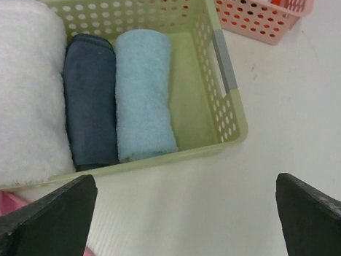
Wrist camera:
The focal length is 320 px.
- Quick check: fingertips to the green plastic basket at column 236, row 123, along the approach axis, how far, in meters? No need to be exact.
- It's 0.16 meters.
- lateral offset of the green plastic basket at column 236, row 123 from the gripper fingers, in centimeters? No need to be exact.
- Something like 6 centimeters to the right.
